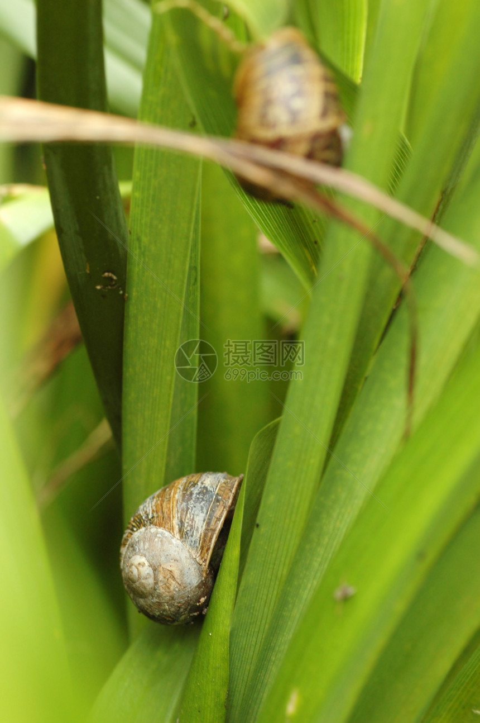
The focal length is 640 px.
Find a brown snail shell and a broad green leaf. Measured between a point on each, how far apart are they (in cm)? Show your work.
Brown snail shell: pixel (287, 101), depth ≈ 11.4 cm
Broad green leaf: pixel (156, 283), depth ≈ 16.2 cm
Offset in the image plane ≈ 4.0 cm
Depth offset = 16.2 - 11.4 = 4.8 cm
Distance = √(offset in the image plane² + depth offset²) = √(4.0² + 4.8²) = 6.2 cm
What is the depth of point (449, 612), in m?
0.128
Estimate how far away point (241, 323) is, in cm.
22.1
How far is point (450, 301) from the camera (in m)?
0.117
